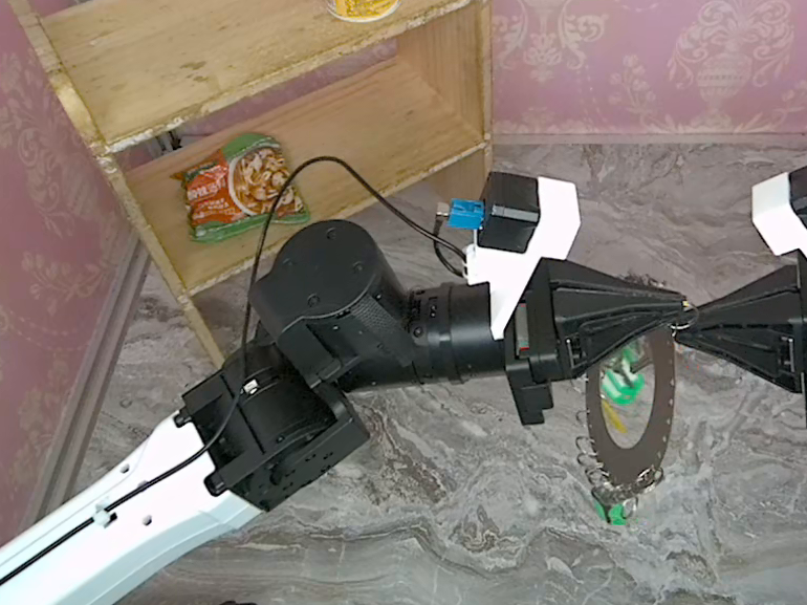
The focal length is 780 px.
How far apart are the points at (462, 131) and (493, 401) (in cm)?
33.1
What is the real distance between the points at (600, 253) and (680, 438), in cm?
28.8
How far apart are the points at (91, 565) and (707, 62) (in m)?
1.012
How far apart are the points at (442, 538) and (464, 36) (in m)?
0.547
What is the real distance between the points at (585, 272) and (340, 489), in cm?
56.6
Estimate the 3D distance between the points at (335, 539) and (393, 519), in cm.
6.4
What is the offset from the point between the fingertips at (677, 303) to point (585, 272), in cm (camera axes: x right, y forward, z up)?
-5.4, -0.6, 1.9
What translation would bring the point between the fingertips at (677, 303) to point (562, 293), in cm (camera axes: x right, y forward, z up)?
-6.9, -2.0, 0.8
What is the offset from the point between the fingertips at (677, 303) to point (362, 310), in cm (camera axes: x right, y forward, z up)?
-17.2, -6.7, 0.4
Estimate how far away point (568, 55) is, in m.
1.148
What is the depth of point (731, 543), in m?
0.838
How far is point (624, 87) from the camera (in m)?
1.200
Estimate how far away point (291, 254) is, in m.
0.402
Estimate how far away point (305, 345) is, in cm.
39.5
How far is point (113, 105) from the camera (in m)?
0.671
